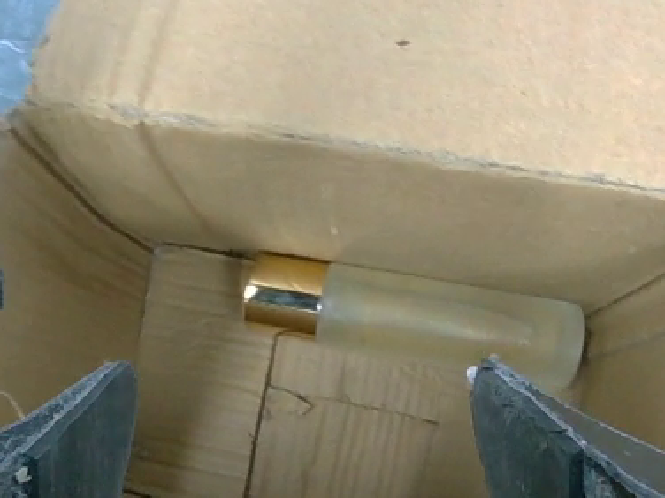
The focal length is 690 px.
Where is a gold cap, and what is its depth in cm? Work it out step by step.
Pixel: (285, 286)
Edge pixels: (247, 285), (321, 299)
Apparent span = sqrt((321 - 247)^2 + (299 - 285)^2) = 75 px
Physical span: about 3.8 cm
Depth = focal length * physical span / apparent span = 690 * 3.8 / 75 = 35.0 cm
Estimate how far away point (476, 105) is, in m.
0.216
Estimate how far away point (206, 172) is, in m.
0.253
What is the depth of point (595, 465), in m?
0.090
